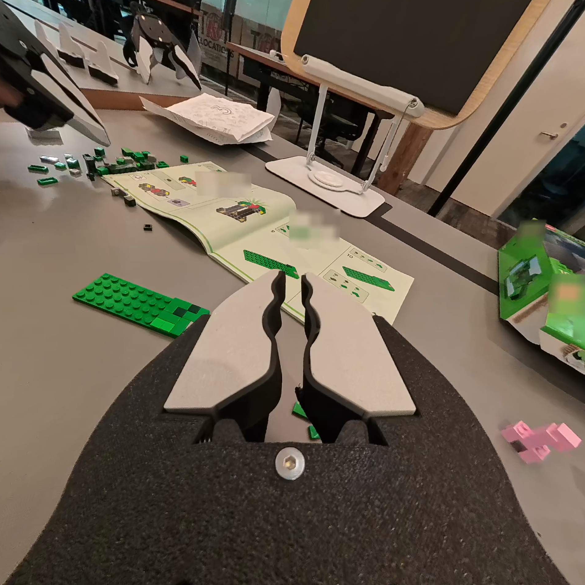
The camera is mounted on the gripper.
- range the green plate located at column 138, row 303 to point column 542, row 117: 3.977m
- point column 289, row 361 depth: 0.204m
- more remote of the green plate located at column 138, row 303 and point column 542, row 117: point column 542, row 117
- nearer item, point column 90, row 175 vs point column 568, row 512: point column 568, row 512
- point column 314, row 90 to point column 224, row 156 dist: 1.759m
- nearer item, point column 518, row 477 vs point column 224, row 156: point column 518, row 477
